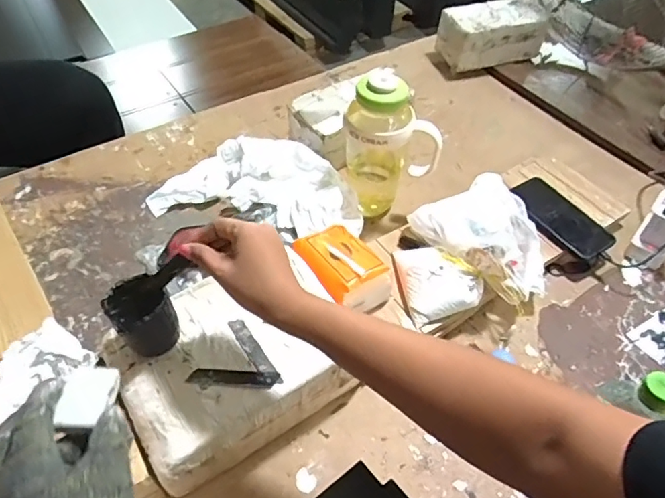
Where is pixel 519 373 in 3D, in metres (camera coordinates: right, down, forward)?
(0.140, 0.093, 0.377)

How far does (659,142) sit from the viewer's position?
1.029m

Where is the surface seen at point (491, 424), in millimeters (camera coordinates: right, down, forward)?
(116, 128, 370)

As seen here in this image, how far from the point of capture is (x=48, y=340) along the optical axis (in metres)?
0.605

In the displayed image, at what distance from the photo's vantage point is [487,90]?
1155mm

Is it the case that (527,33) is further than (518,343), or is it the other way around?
(527,33)

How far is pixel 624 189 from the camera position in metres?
1.023

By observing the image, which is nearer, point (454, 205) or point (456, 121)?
point (454, 205)

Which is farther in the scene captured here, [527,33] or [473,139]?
[527,33]

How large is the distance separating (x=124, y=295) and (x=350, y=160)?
413 mm

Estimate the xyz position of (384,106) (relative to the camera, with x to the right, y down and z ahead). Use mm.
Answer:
(75, -206, 732)

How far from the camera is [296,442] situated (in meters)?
0.610

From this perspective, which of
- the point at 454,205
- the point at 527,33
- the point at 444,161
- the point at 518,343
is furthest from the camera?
the point at 527,33

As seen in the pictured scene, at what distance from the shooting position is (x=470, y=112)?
105.6cm

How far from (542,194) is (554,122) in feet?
1.057

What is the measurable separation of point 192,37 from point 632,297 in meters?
2.183

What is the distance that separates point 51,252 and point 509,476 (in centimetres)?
72.6

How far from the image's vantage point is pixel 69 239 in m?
0.809

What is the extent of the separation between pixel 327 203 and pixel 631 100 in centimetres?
81.5

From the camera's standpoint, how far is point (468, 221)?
2.526 ft

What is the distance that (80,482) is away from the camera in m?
0.310

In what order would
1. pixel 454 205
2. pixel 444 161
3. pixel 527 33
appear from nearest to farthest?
pixel 454 205 < pixel 444 161 < pixel 527 33

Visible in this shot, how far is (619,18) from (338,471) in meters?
1.177
